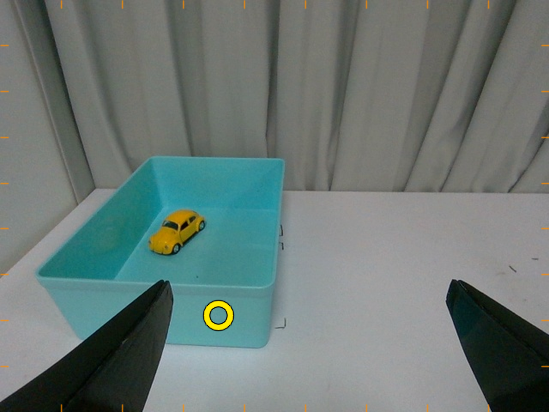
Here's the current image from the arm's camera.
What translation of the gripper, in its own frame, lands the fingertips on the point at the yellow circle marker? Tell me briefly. 2.5 in left, 7.4 in down and 6.4 in forward, relative to the hand.
